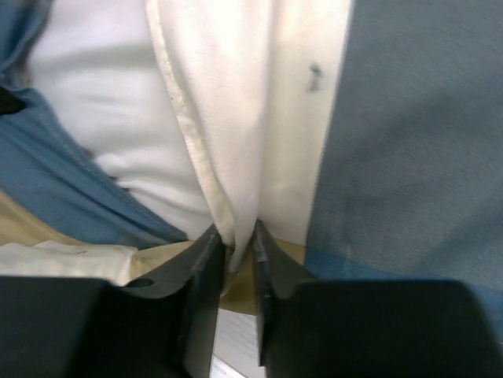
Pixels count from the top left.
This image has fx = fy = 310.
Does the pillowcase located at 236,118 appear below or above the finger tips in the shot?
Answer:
above
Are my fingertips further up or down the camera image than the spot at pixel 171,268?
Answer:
up
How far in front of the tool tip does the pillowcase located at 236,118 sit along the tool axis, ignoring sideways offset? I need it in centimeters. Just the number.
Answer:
1.8
